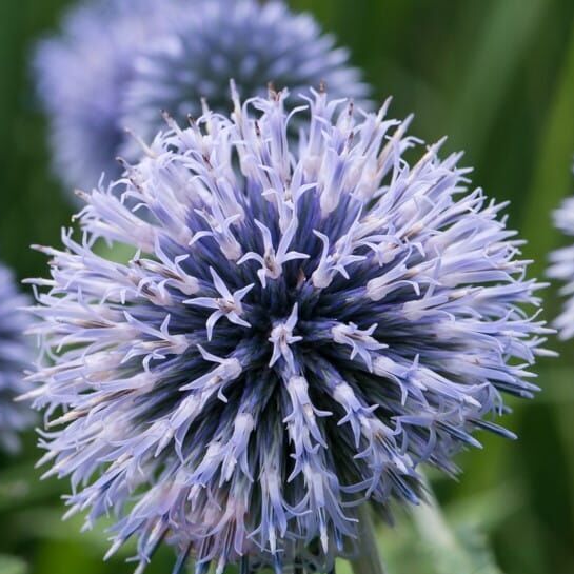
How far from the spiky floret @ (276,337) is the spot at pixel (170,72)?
approx. 0.095m
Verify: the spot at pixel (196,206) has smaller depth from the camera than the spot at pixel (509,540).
yes
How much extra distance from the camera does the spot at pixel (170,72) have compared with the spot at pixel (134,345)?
approx. 0.081m
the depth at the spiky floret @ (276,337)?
approx. 0.165m
